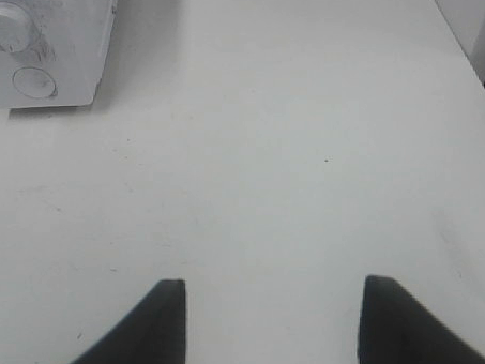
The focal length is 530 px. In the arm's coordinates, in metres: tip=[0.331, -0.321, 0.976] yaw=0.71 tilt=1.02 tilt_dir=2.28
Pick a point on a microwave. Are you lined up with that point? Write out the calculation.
Microwave: at (28, 16)
Spot straight below the gripper: below the picture
Offset right in the picture ≈ -0.190 m
Offset up in the picture ≈ 0.322 m
Picture right, in the arm's axes = (cos(yaw), sin(yaw)) = (cos(0.71), sin(0.71)) = (0.758, 0.652)
Picture up, in the arm's axes = (-sin(yaw), cos(yaw)) = (-0.652, 0.758)
Move = offset right * picture right + offset up * picture up = -0.190 * (0.758, 0.652) + 0.322 * (-0.652, 0.758) = (-0.354, 0.120) m
New position = tip + move = (0.331, -0.321) + (-0.354, 0.120) = (-0.023, -0.201) m
Distance to move = sqrt((-0.354)^2 + 0.120^2) = 0.374 m
Lined up (within 0.02 m)? 0.374 >= 0.02, so no
